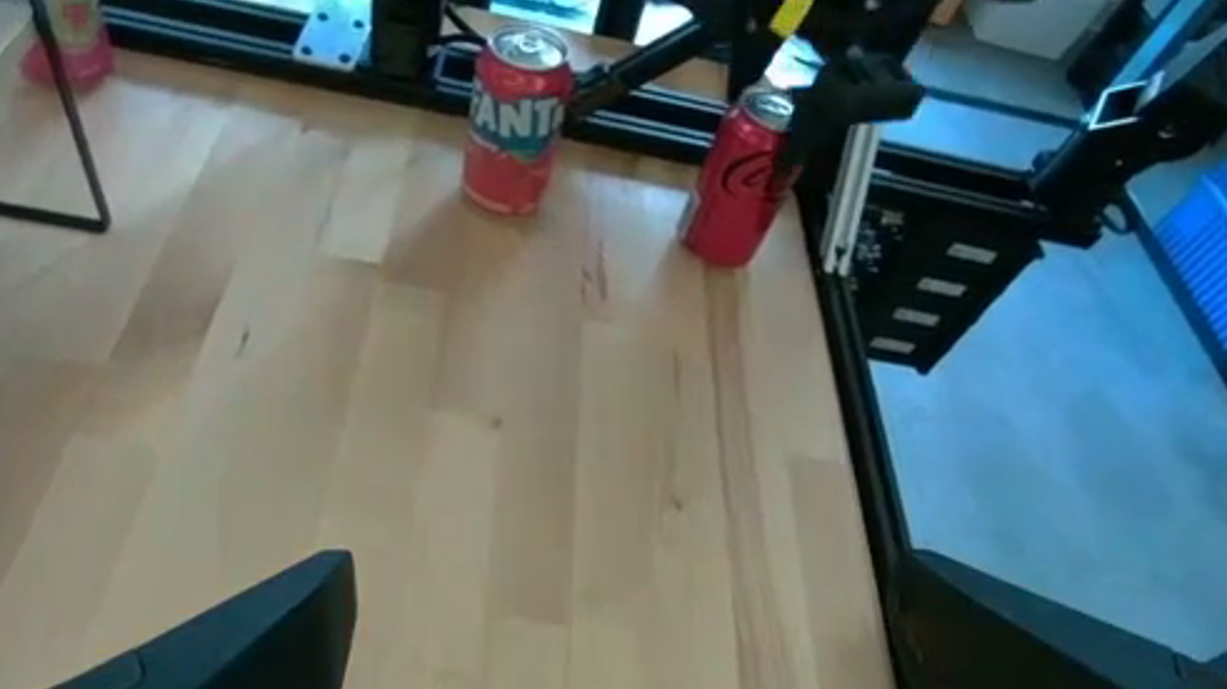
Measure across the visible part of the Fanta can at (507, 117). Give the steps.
Actual span ≈ 6.3 cm
Edges: (468, 111), (559, 125)
Apparent span = sqrt((559 - 468)^2 + (125 - 111)^2) = 92 px
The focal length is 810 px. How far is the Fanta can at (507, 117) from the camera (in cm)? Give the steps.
Depth = focal length * actual span / apparent span = 810 * 6.3 / 92 = 55.5 cm
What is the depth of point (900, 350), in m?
0.84
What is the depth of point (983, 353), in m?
1.87
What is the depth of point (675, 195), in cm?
66.4
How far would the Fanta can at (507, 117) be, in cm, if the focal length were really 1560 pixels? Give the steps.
Depth = focal length * actual span / apparent span = 1560 * 6.3 / 92 = 106.8 cm
